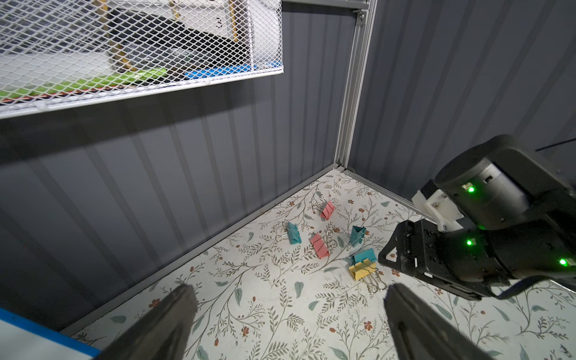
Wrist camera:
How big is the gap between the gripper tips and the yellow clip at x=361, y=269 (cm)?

36.6 centimeters

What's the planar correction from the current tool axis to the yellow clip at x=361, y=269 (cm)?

15.0 centimeters right, then 24.8 centimeters down

